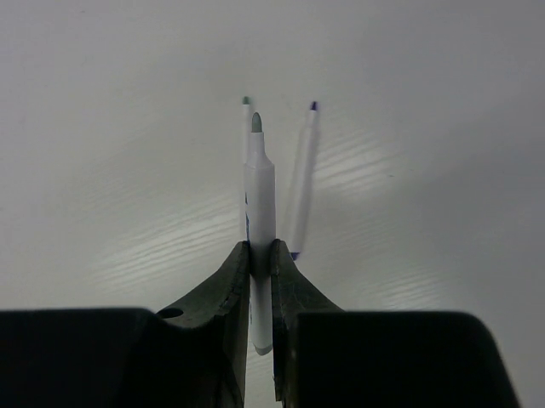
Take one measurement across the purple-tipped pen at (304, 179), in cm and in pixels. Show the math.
Physical size ≈ 1.5 cm
Opposite edges: (292, 178), (313, 181)
Size in the image = √((313 − 292)² + (181 − 178)²) = 21 px
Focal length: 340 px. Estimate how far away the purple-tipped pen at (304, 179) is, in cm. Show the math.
Distance = focal length × physical size ÷ size in the image = 340 × 1.5 ÷ 21 = 24.3 cm
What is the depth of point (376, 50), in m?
0.232
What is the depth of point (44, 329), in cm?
3.4
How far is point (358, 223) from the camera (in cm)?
23.4
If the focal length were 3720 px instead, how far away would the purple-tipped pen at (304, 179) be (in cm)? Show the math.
Distance = focal length × physical size ÷ size in the image = 3720 × 1.5 ÷ 21 = 265.7 cm
